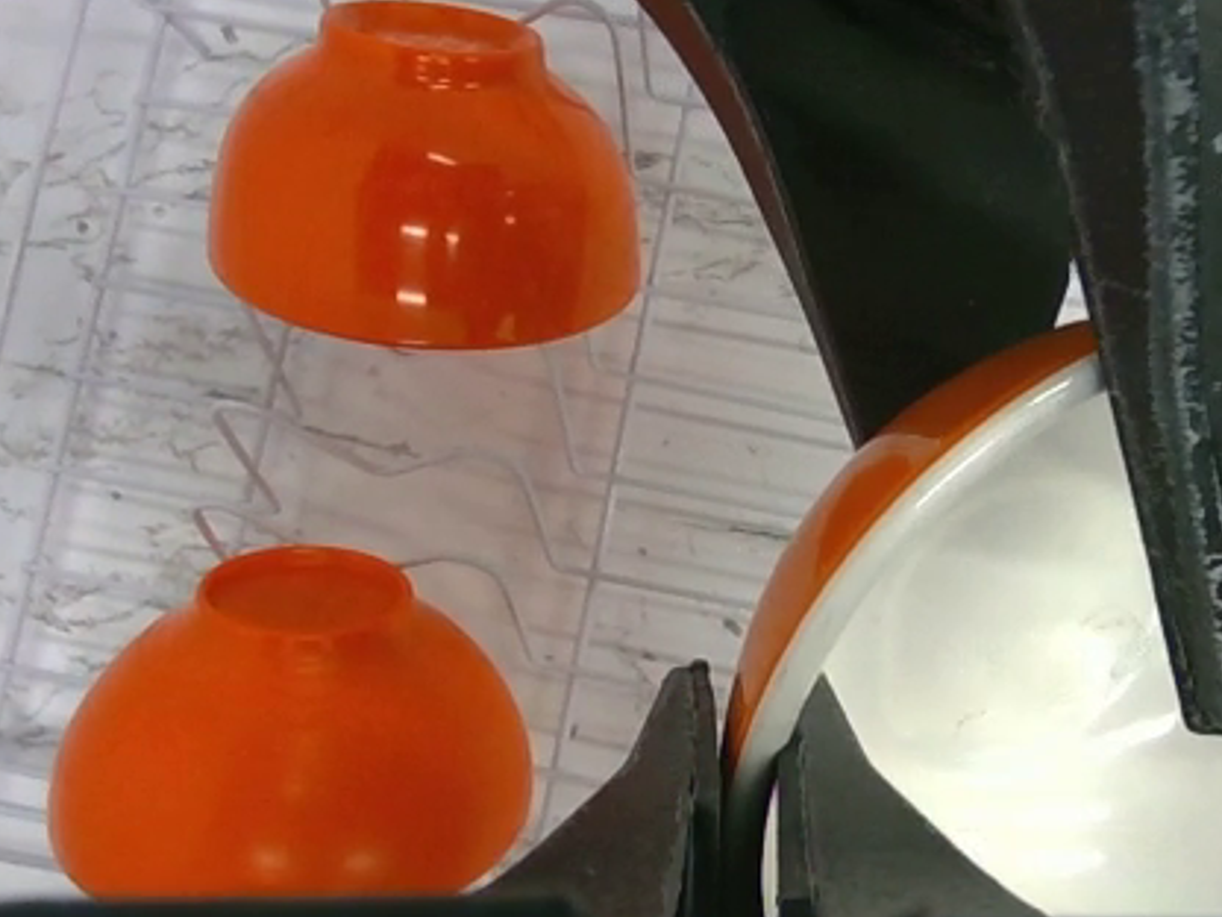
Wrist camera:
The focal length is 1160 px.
[request] narrower than 20 cm, the bowl at (421,192)? (yes/no)
[reply] yes
[request] If you stretched a string from the dish rack at (69,424) straight to the bowl at (421,192), how long would it be? Use a full sentence.
[reply] The dish rack at (69,424) and the bowl at (421,192) sit about 19.0 cm from each other.
